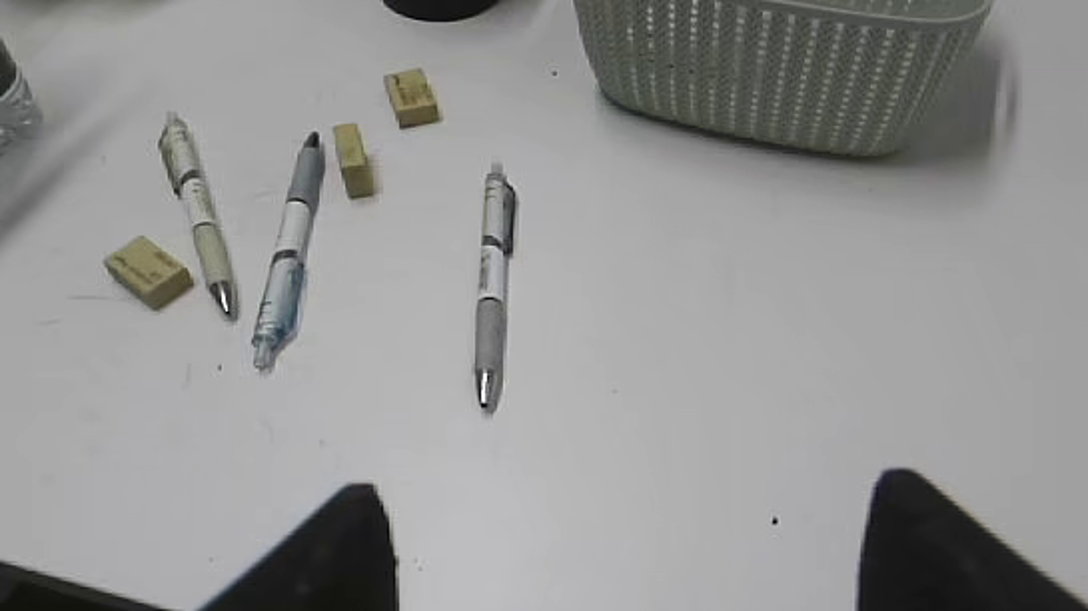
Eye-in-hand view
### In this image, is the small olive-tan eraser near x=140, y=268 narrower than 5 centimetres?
yes

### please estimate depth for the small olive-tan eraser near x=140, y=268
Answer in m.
approximately 0.432 metres

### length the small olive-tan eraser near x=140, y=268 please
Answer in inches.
approximately 1.3 inches

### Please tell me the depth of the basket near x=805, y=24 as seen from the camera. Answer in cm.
approximately 43.5 centimetres

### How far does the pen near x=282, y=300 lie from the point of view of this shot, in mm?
approximately 432 millimetres

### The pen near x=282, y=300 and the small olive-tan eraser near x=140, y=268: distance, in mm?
approximately 63 millimetres

